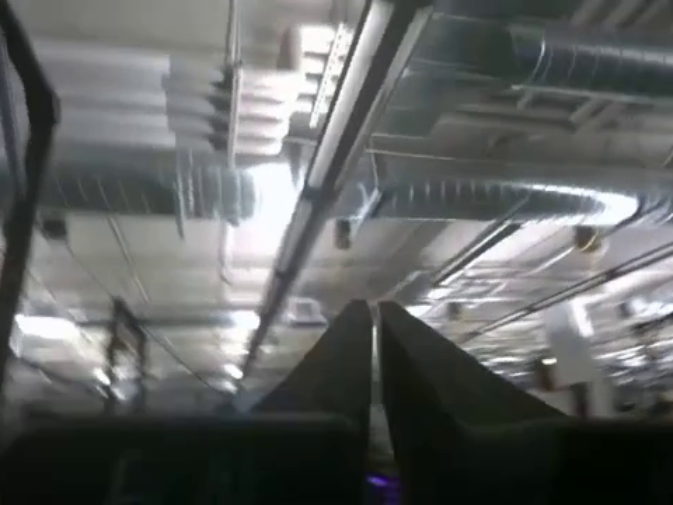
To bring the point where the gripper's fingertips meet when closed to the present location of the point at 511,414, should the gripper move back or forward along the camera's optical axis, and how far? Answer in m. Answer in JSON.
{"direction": "back", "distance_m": 0.051}

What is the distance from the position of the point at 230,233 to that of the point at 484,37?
2015mm

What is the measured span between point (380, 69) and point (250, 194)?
1189mm

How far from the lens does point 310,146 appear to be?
8.475 feet

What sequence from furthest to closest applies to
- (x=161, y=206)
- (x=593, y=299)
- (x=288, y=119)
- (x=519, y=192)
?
1. (x=593, y=299)
2. (x=519, y=192)
3. (x=161, y=206)
4. (x=288, y=119)

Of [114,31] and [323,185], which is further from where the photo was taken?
[323,185]

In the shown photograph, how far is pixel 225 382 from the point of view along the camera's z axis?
492.7cm

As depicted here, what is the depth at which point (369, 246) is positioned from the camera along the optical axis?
3880mm

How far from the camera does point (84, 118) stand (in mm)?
2221

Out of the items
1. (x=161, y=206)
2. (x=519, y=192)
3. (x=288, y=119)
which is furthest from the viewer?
(x=519, y=192)

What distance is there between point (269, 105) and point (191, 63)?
0.423 m

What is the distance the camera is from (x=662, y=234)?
381.6cm

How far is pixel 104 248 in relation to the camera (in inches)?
131.84

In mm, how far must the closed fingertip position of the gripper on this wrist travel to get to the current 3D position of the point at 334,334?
26

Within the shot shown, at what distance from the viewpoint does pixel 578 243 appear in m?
4.075

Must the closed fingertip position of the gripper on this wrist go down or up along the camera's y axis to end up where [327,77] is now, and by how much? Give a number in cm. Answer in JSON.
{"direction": "up", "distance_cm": 86.5}

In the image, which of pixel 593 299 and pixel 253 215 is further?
pixel 593 299

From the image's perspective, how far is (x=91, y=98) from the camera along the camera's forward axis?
2141 millimetres

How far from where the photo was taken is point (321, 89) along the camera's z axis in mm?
2274

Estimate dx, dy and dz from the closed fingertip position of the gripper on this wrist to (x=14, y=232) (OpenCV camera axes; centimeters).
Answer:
(-56.8, -5.3, 66.2)

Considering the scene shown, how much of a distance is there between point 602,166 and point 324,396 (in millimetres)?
3649

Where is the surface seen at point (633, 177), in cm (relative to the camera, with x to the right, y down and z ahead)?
(206.9, -52.5, 326.1)

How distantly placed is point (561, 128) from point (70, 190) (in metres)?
2.999

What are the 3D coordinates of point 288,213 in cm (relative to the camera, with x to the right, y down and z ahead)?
(-32.1, -25.3, 300.2)

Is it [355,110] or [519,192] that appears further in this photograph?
[519,192]

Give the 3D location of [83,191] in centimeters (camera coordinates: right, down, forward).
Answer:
(-147.9, -35.6, 260.5)

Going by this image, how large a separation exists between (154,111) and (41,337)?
3213 mm
